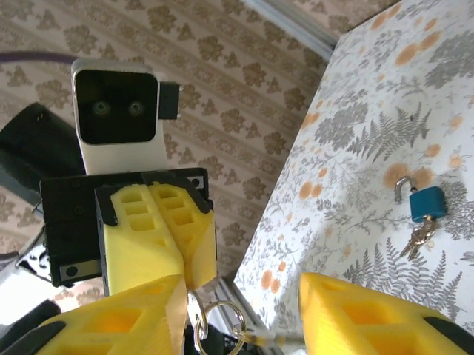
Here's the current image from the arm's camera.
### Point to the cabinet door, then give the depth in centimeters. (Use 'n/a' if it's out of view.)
n/a

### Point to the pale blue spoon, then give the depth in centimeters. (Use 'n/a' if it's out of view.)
n/a

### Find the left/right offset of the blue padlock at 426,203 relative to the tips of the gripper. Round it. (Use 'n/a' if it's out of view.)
Right by 22 centimeters

